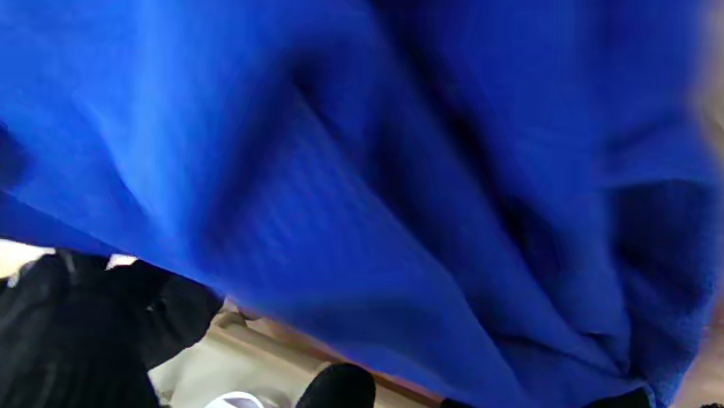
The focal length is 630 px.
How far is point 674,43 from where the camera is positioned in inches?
3.39

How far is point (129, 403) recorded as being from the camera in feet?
0.209

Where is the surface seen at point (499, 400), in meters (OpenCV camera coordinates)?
(0.024, 0.034, 0.108)

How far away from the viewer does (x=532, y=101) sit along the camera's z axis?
88mm

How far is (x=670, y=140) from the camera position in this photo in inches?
3.72

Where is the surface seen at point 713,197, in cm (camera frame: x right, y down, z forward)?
(5.5, -0.1, 10.2)

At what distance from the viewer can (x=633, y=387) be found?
117 millimetres

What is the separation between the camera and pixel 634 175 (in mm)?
96

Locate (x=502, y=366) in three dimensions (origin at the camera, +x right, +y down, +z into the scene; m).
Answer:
(0.023, 0.027, 0.103)

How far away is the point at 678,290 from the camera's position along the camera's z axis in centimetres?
11.0

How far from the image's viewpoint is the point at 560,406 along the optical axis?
113 mm

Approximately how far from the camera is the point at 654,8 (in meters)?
0.083
